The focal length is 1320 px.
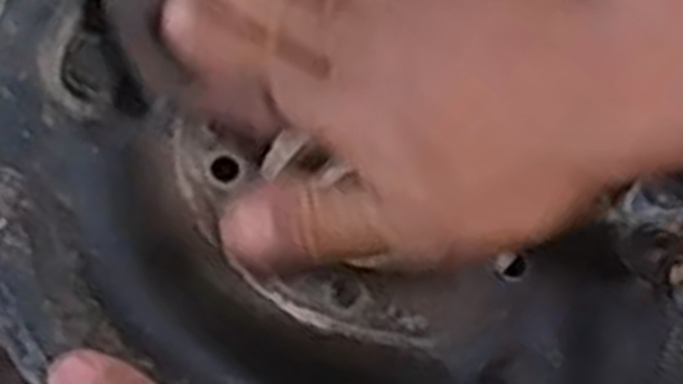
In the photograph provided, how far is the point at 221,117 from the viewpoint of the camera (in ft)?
1.41

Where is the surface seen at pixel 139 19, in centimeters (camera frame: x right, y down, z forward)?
(-6.8, -5.8, 45.0)

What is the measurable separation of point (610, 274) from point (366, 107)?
0.11 m

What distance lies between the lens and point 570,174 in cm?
36.2

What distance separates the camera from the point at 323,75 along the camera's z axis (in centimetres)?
41.9

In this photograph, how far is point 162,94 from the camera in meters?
0.44

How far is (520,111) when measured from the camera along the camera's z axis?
36.7 cm

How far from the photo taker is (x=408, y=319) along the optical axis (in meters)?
0.42

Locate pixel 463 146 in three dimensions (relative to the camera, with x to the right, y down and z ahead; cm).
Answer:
(3.5, -1.3, 37.3)

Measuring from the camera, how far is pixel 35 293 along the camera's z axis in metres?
0.40

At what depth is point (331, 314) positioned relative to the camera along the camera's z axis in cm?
42.0

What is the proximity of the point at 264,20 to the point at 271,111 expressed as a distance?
3.7 centimetres

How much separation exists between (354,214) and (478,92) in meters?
0.05

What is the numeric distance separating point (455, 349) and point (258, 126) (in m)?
0.10

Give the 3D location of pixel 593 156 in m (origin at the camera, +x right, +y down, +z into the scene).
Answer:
(0.069, -0.010, 0.359)

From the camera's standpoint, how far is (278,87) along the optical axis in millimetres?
419
